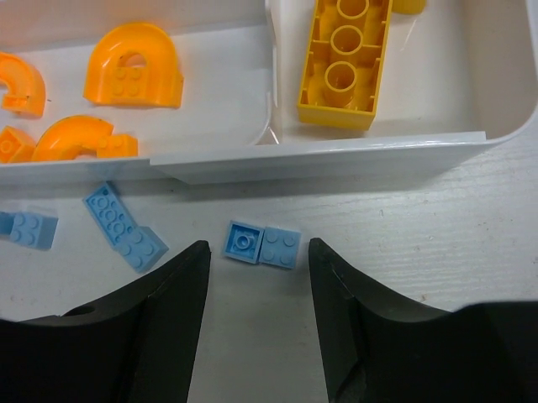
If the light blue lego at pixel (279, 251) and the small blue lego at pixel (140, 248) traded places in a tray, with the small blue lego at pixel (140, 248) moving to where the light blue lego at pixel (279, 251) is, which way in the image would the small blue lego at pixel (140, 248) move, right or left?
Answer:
right
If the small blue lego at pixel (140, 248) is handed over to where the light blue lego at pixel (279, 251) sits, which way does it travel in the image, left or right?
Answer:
right
